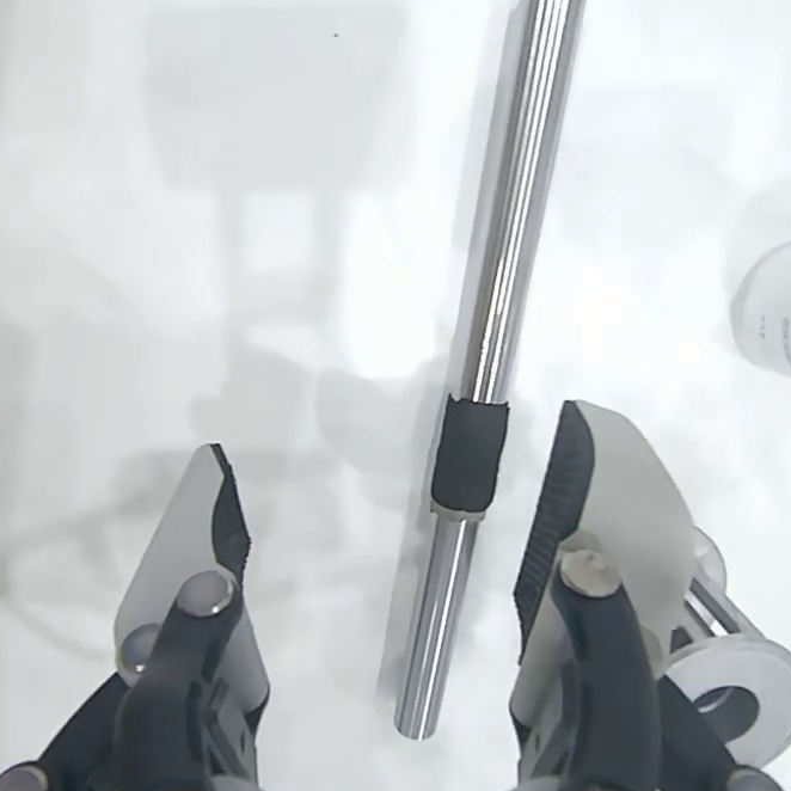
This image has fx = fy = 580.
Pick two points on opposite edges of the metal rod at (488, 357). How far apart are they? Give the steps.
Actual span ≈ 2.0 cm
Edges: (449, 350), (514, 363)
Span in the image = √((514 - 449)² + (363 - 350)²) = 66 px
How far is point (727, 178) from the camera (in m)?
0.160
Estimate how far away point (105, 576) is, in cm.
19.6
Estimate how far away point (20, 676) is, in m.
0.208
